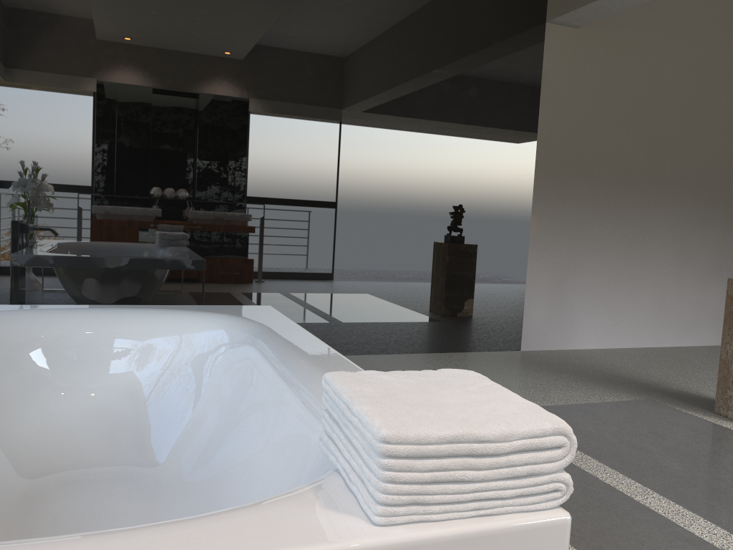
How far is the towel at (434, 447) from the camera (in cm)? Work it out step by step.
Edges: (323, 450), (577, 442)
Real size ≈ 40.4 cm
Apparent size = √((577 - 323)² + (450 - 442)²) = 254 px
Focal length ≈ 630 px
Depth = focal length · real size / apparent size = 630 · 40.4 / 254 = 100.2 cm
